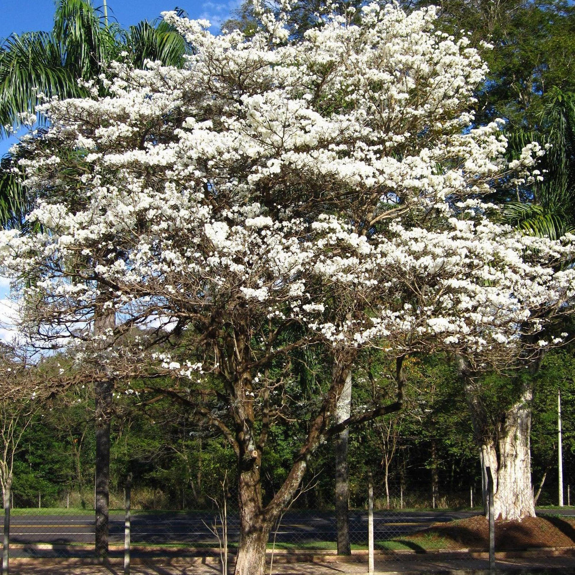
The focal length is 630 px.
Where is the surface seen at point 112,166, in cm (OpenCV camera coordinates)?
(-231, -160, 829)

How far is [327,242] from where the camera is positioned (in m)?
8.05

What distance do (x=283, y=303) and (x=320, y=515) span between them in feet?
44.9

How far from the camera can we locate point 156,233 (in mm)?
7820

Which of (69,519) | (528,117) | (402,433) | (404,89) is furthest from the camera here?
(402,433)

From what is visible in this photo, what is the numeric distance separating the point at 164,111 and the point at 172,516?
1572 centimetres

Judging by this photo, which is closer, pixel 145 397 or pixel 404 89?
pixel 404 89

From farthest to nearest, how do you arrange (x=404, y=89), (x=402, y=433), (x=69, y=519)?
(x=402, y=433) > (x=69, y=519) > (x=404, y=89)

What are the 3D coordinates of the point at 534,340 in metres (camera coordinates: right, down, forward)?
(5.48, 1.17, 13.95)

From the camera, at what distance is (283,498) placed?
8.09 m

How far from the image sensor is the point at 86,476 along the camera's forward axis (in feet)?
90.9

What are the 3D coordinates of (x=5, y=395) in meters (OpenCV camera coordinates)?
(-3.29, 1.26, 7.34)

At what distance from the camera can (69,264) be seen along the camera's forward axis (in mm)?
7895

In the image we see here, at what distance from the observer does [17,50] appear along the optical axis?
10891mm

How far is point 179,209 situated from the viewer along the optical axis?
809 cm

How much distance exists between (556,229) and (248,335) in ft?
22.4

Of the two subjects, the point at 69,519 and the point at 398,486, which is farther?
the point at 398,486

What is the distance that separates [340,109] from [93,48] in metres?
4.96

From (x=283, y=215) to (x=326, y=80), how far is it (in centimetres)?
240

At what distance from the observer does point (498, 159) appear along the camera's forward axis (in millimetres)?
9781

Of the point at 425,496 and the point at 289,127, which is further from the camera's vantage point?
the point at 425,496

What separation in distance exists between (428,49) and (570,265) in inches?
166

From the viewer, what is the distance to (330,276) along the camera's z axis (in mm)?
7875
